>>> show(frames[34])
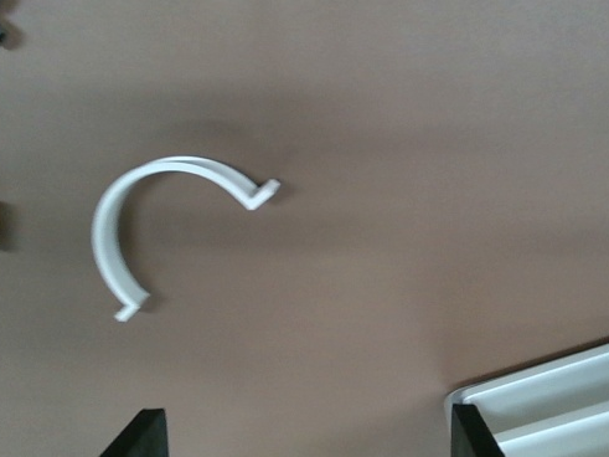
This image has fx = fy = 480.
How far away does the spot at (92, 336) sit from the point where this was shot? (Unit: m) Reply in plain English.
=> Close to 0.493 m.
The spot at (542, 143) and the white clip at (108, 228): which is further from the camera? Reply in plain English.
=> My answer is the white clip at (108, 228).
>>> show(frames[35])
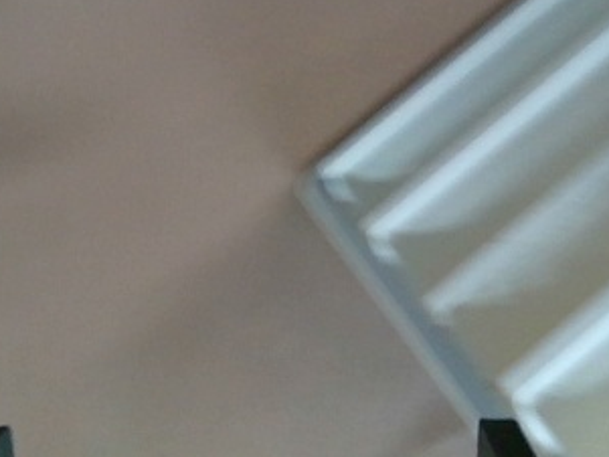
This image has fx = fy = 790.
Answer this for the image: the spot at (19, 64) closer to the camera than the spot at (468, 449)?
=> Yes
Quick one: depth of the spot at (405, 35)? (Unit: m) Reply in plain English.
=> About 0.465 m.
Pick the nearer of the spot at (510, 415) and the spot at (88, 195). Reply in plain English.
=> Closer: the spot at (510, 415)
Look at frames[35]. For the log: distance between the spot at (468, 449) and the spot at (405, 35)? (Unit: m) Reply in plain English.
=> I'd say 0.412 m.
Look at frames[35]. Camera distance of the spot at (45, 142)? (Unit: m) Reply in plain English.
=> 0.415 m or so.
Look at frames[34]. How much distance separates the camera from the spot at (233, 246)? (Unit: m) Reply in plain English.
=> That's 0.439 m.
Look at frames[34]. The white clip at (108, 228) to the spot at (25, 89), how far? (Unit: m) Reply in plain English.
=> About 0.129 m apart.
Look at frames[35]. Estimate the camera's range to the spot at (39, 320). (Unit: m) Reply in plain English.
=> 0.475 m, roughly.
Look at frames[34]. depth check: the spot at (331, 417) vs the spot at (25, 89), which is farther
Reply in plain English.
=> The spot at (331, 417) is further.
